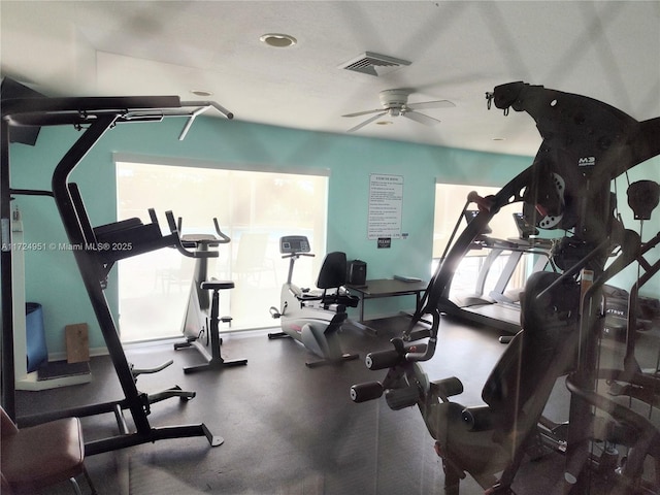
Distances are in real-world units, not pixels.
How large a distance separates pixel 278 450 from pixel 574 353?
1668 mm

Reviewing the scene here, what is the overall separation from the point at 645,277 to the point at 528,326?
2.71ft

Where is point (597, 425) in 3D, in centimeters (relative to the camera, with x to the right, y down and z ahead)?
(105, 70, 157)

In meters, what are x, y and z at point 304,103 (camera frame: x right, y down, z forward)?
(-0.21, -1.19, 3.31)

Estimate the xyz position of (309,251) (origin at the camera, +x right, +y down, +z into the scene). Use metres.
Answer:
(-0.22, 0.04, 4.32)

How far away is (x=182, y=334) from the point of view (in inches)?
164

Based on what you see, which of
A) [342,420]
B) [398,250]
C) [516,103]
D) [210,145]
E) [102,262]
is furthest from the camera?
[398,250]

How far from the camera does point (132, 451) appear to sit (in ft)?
7.46

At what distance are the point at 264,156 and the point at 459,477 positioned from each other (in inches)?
138

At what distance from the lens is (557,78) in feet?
8.15

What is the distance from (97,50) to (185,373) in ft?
7.90

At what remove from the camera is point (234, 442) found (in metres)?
2.37

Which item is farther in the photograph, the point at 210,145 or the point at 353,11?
the point at 210,145

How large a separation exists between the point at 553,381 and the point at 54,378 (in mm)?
3337

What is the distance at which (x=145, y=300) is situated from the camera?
4.07 metres

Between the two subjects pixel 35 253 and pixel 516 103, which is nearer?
pixel 516 103

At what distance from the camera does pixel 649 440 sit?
4.62 ft

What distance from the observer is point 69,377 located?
10.1ft

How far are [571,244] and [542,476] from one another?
145 centimetres

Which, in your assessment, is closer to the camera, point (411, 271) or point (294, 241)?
point (294, 241)

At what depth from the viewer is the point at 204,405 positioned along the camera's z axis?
2.79 metres

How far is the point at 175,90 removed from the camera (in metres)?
3.00

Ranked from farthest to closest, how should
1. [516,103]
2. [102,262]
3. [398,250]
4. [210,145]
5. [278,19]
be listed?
1. [398,250]
2. [210,145]
3. [102,262]
4. [278,19]
5. [516,103]
